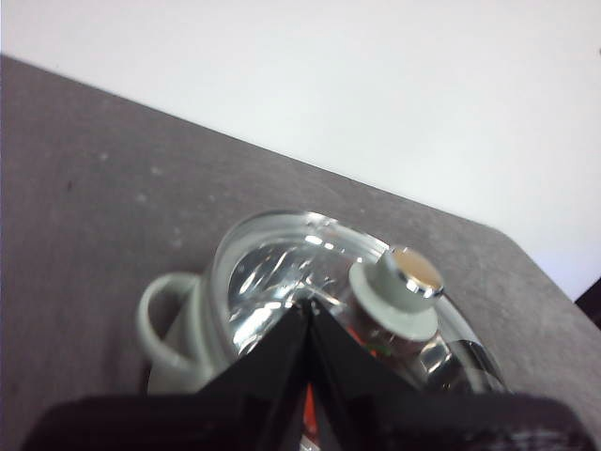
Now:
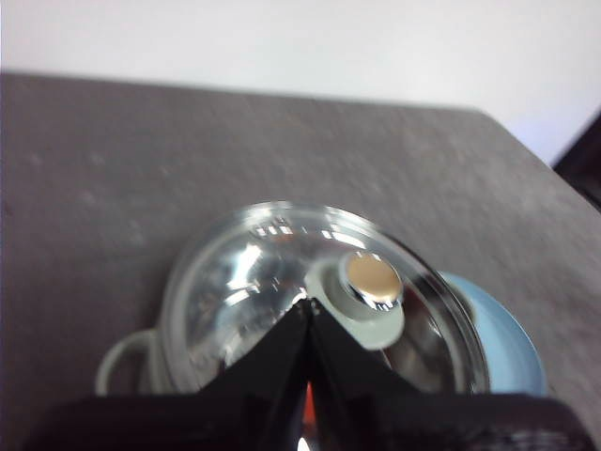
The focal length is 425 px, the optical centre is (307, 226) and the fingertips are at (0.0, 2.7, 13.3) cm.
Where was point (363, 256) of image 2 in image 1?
[409, 252]
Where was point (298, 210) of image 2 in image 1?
[340, 230]
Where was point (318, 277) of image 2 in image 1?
[362, 270]
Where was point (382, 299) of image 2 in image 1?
[425, 286]
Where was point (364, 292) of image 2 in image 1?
[409, 275]
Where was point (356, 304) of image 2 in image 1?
[399, 286]
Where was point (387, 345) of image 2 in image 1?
[418, 338]
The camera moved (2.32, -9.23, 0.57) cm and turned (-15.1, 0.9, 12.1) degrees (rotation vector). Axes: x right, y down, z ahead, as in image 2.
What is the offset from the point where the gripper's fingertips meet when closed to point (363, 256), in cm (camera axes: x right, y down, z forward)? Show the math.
In image 1: (409, 252)
Lens distortion: small
Without the rotation = (409, 252) rotated by (15.1, -0.9, -12.1) degrees = (396, 118)
Disparity in y = 118 − 256 = -138 px
Pixels from centre = 118 − 226 = -108 px
Depth = (focal length × move down − pixels from centre × move ahead) ÷ disparity = (425 × (-9.23) − (-108) × 0.57) ÷ (-138) = (-3922.75 − (-61.56)) ÷ (-138) = -3861.19 ÷ (-138) = 28.0 cm
Right of the camera = (x − centre x) × depth ÷ focal length = (363 − 307) × 28.0 ÷ 425 = 3.7 cm
Down from the camera = (y − centre y) × depth ÷ focal length = (256 − 226) × 28.0 ÷ 425 = 2.0 cm
From the fingertips = (right, down, depth) − fingertips = (3.7, 2.0, 28.0) − (0.0, 2.7, 13.3) = (3.7, -0.7, 14.7) cm
Between the fingers? no
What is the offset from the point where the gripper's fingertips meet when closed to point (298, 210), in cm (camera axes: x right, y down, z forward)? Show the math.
In image 1: (340, 230)
Lens distortion: small
Without the rotation = (340, 230) rotated by (15.1, -0.9, -12.1) degrees = (322, 110)
Disparity in y = 110 − 210 = -100 px
Pixels from centre = 110 − 226 = -116 px
Depth = (focal length × move down − pixels from centre × move ahead) ÷ disparity = (425 × (-9.23) − (-116) × 0.57) ÷ (-100) = (-3922.75 − (-66.12)) ÷ (-100) = -3856.63 ÷ (-100) = 38.6 cm
Right of the camera = (x − centre x) × depth ÷ focal length = (298 − 307) × 38.6 ÷ 425 = -0.8 cm
Down from the camera = (y − centre y) × depth ÷ focal length = (210 − 226) × 38.6 ÷ 425 = -1.5 cm
From the fingertips = (right, down, depth) − fingertips = (-0.8, -1.5, 38.6) − (0.0, 2.7, 13.3) = (-0.8, -4.2, 25.3) cm
Between the fingers? no
